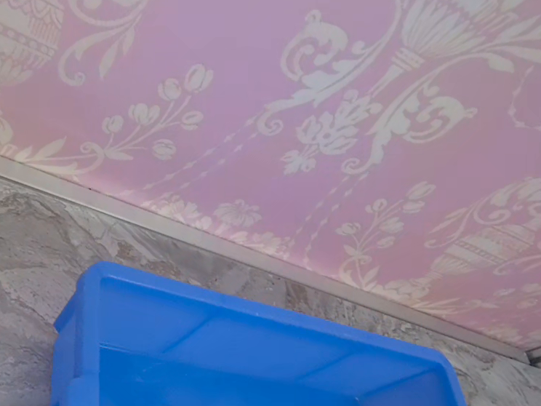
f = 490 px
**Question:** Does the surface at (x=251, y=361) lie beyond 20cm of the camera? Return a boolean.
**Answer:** true

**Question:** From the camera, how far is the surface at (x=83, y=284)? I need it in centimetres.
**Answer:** about 28.4cm

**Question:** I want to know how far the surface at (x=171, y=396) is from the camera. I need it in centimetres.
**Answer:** about 38.7cm

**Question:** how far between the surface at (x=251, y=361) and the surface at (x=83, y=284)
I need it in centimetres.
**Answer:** about 19.8cm

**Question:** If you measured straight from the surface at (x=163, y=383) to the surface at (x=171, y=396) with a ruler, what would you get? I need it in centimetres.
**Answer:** about 1.2cm

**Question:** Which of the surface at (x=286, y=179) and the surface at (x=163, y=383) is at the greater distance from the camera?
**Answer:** the surface at (x=286, y=179)

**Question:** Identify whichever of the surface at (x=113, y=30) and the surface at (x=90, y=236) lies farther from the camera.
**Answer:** the surface at (x=90, y=236)

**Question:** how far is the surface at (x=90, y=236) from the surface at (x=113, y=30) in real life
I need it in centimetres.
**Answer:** about 16.3cm

